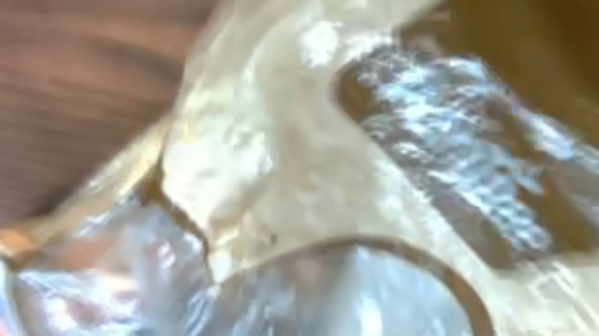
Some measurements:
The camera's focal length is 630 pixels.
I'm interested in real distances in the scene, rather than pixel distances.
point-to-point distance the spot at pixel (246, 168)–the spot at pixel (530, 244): 7.8 cm
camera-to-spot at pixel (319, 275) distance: 16.7 cm
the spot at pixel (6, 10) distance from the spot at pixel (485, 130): 14.2 cm
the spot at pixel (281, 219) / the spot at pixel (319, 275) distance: 1.8 cm
